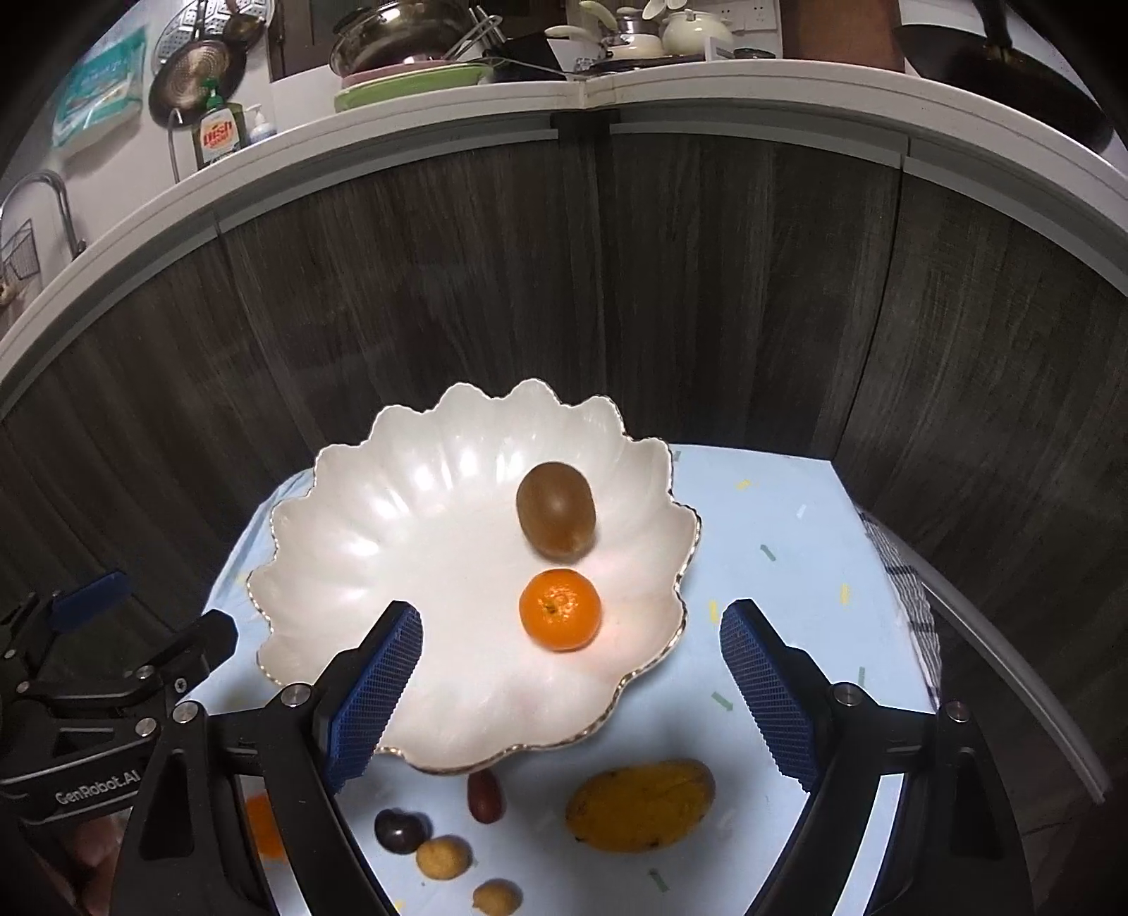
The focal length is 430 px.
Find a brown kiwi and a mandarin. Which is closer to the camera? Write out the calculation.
Brown kiwi: at (556, 518), depth ≈ 26.6 cm
Mandarin: at (560, 609), depth ≈ 23.4 cm
Compare the depths: 23.4 < 26.6
Closer to the camera: mandarin
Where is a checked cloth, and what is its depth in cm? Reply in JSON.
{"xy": [909, 605], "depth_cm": 23.6}
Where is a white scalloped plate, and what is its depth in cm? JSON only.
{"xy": [422, 535], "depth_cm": 32.1}
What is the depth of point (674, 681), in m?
0.233
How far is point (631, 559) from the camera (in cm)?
27.4
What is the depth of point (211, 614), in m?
0.107
